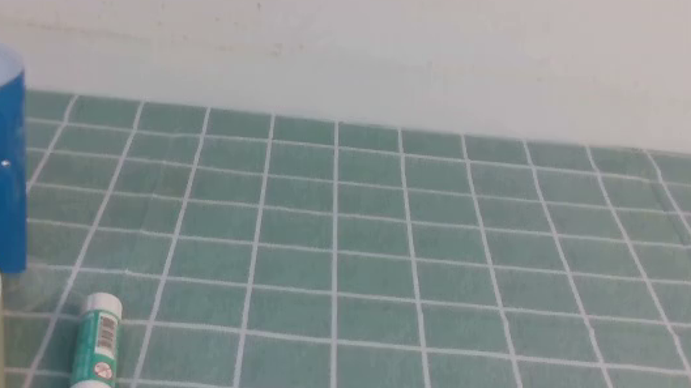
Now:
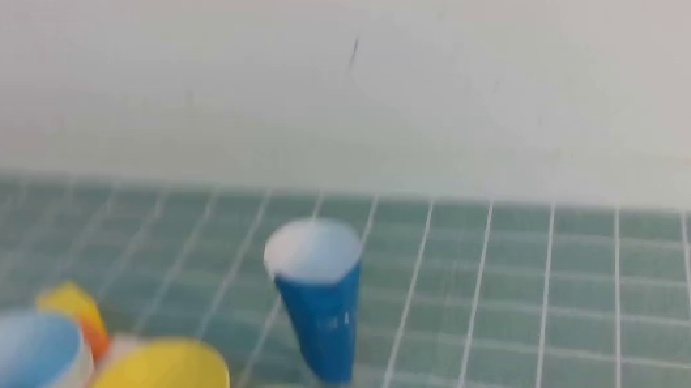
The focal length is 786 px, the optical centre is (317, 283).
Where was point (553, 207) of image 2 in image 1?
[273, 114]
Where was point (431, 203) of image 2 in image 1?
[141, 102]
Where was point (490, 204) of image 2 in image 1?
[207, 109]
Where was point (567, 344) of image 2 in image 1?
[285, 238]
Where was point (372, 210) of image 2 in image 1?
[71, 105]
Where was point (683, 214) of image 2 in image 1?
[399, 130]
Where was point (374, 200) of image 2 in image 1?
[73, 96]
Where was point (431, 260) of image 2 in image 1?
[138, 158]
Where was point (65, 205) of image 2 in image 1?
out of view
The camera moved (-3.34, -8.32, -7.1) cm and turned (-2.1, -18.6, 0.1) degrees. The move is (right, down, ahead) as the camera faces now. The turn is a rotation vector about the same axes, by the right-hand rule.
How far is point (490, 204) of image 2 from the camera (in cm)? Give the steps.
Same point in image 1: (207, 109)
Lens distortion: small
Corrected for the turn = (207, 109) rotated by (2.1, 18.6, -0.1) degrees = (464, 77)
Disparity in y = 77 - 204 = -127 px
Pixels from centre = 77 - 283 = -206 px
Depth = (focal length · move down - pixels from centre · move ahead) / disparity = (786 · (-8.32) - (-206) · (-7.1)) / (-127) = (-6539.52 - 1462.6) / (-127) = -8002.12 / (-127) = 63.0 cm
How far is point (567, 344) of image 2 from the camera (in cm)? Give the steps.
Same point in image 1: (285, 238)
Lens distortion: small
Corrected for the turn = (285, 238) rotated by (2.1, 18.6, -0.1) degrees = (547, 206)
Disparity in y = 206 - 344 = -138 px
Pixels from centre = 206 - 283 = -77 px
Depth = (focal length · move down - pixels from centre · move ahead) / disparity = (786 · (-8.32) - (-77) · (-7.1)) / (-138) = (-6539.52 - 546.7) / (-138) = -7086.22 / (-138) = 51.3 cm
